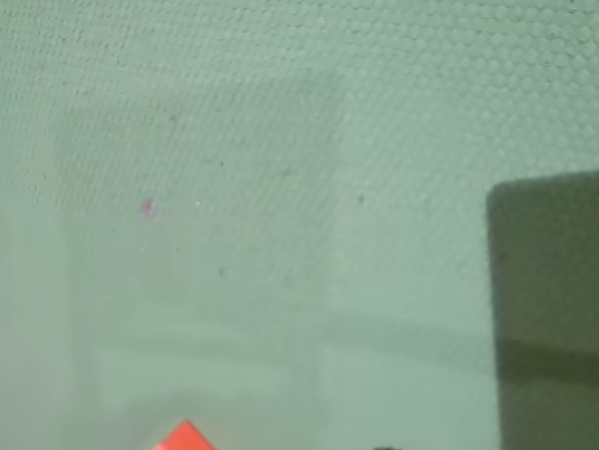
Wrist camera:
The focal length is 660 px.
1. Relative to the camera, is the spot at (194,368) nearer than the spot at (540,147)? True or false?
False
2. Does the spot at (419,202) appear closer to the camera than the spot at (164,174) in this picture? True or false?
True
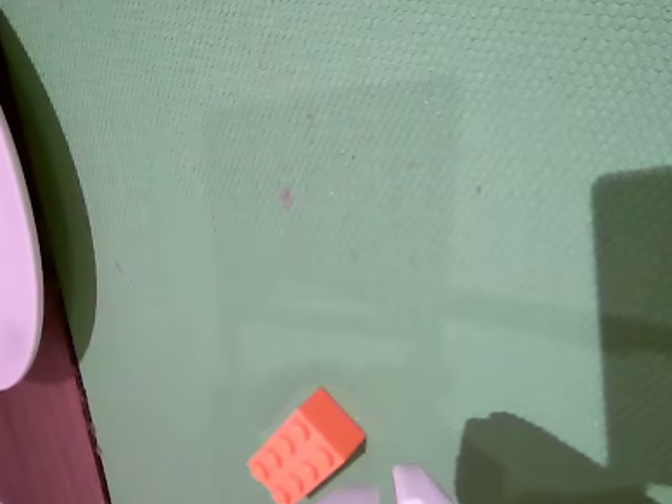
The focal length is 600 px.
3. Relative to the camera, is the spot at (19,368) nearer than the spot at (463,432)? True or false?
False
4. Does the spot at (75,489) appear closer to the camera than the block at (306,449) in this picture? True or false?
False
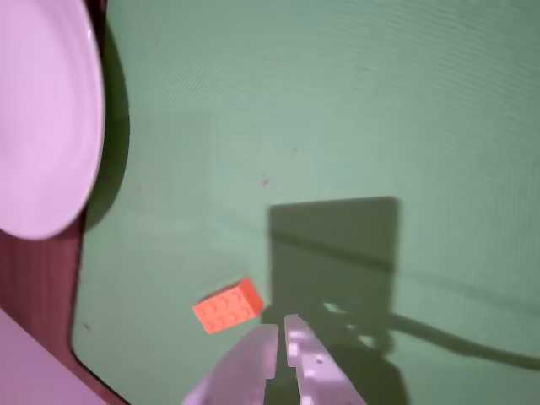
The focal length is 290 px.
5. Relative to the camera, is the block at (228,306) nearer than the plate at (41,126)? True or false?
True
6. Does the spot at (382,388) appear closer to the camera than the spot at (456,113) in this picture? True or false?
False
